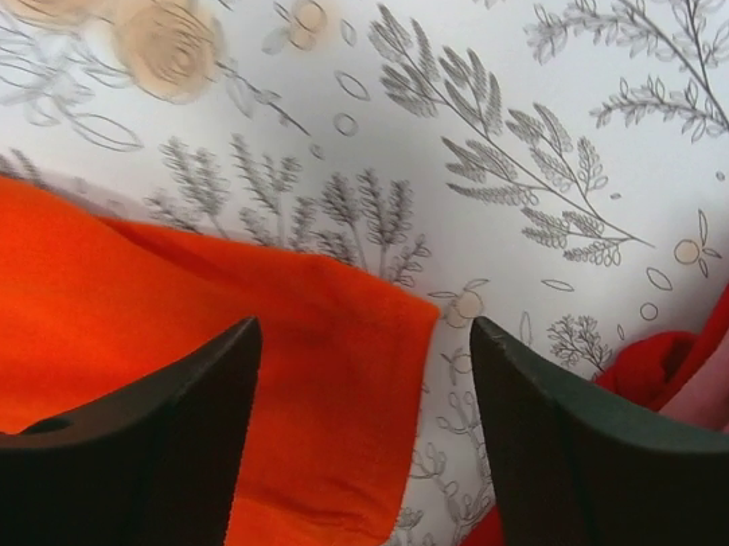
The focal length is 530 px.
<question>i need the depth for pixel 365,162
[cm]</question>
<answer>16.0 centimeters</answer>
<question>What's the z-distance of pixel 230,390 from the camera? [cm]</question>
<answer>12.0 centimeters</answer>
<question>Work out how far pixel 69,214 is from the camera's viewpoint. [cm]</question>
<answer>15.3 centimeters</answer>
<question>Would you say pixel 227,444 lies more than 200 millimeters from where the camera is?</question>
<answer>no</answer>
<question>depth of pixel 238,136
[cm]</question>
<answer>15.7 centimeters</answer>
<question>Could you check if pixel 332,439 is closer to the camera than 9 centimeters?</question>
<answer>no</answer>
